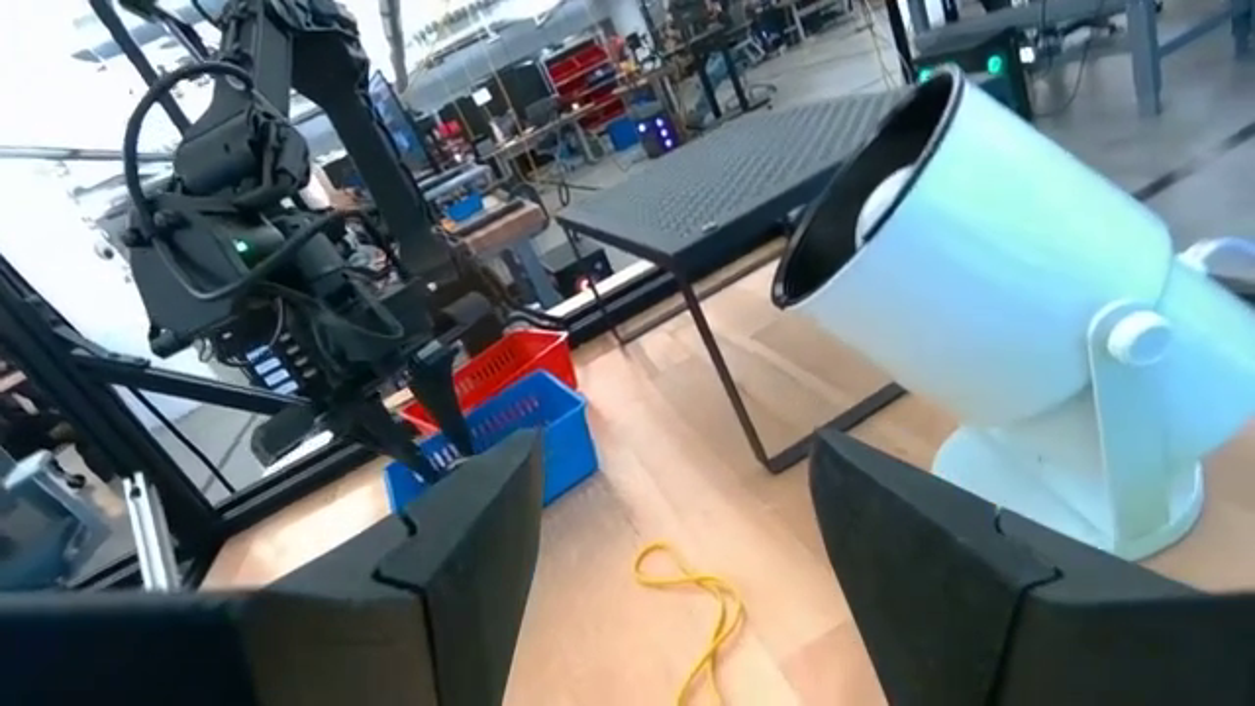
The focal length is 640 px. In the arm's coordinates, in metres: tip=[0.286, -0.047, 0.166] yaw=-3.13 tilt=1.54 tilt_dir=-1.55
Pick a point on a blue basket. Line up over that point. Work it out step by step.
Blue basket: pixel (538, 403)
Going straight down, the gripper lands: below the picture
Gap right in the picture ≈ -0.159 m
Gap up in the picture ≈ 0.397 m
Picture right, in the arm's axes = (cos(yaw), sin(yaw)) = (cos(-3.13), sin(-3.13)) = (-1.000, -0.012)
Picture up, in the arm's axes = (-sin(yaw), cos(yaw)) = (0.012, -1.000)
Move = gap right * picture right + gap up * picture up = -0.159 * (-1.000, -0.012) + 0.397 * (0.012, -1.000) = (0.164, -0.395) m
Goal = tip + move = (0.286, -0.047) + (0.164, -0.395) = (0.450, -0.442) m
Distance to move = sqrt(0.164^2 + (-0.395)^2) = 0.428 m
Already lined up (within 0.02 m)? 0.428 >= 0.02, so no
